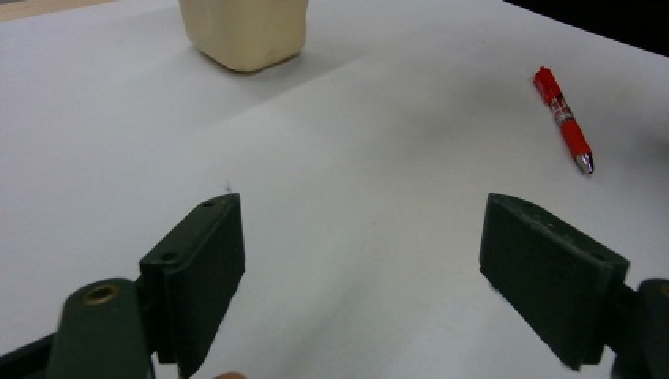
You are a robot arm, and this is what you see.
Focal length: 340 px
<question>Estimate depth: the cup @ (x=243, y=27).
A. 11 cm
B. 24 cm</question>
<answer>B.</answer>
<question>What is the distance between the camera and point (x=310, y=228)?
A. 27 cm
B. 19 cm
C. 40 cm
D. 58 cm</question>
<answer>B.</answer>
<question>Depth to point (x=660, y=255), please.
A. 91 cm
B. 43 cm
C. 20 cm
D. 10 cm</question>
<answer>C.</answer>
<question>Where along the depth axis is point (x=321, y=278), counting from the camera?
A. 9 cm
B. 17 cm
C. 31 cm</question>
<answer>B.</answer>
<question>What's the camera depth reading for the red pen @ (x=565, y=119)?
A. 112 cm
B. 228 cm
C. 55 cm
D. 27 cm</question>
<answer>D.</answer>
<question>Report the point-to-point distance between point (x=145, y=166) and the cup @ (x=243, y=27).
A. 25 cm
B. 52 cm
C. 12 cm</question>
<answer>C.</answer>
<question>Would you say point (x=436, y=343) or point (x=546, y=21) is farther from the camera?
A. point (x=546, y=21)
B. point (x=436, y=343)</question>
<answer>A.</answer>
